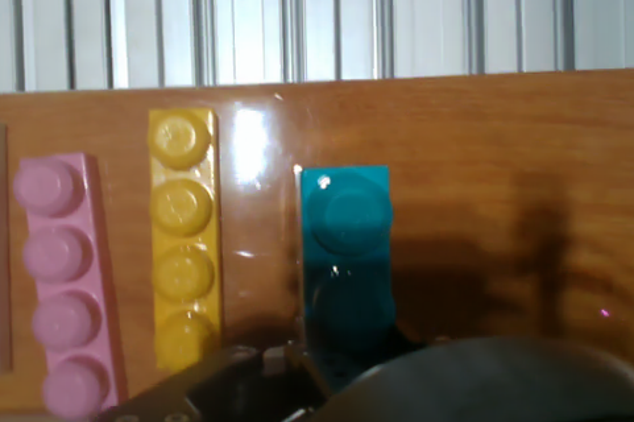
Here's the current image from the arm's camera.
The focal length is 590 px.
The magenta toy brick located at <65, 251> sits 26.3 centimetres from the camera.
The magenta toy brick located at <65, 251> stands 3.9 centimetres high.
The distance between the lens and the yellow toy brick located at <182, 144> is 26.2 centimetres.
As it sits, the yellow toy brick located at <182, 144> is 3.8 centimetres tall.
